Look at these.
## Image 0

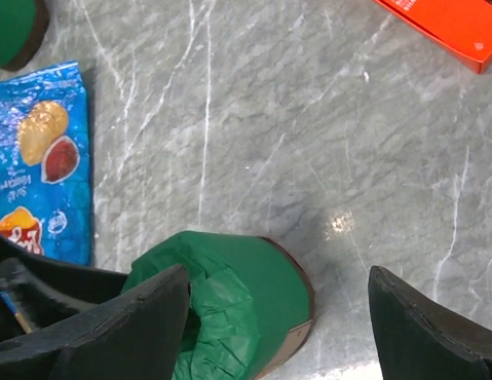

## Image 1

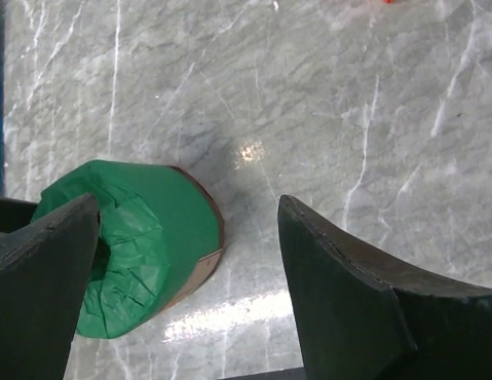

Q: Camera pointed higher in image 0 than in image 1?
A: yes
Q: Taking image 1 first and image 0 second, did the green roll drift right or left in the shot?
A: right
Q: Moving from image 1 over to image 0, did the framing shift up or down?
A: up
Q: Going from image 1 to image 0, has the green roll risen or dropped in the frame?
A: dropped
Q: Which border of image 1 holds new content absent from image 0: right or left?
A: right
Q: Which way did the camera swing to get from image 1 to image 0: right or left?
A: left
